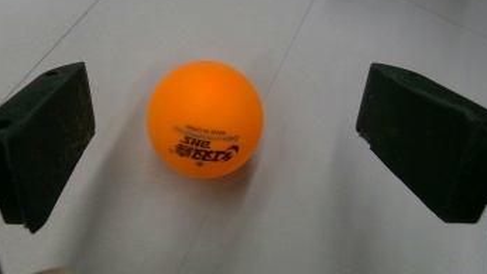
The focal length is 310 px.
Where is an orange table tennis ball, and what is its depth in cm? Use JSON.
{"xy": [205, 108], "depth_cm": 9.0}
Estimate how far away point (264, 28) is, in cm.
15.5
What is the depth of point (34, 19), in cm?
13.9
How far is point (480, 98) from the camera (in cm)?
15.5
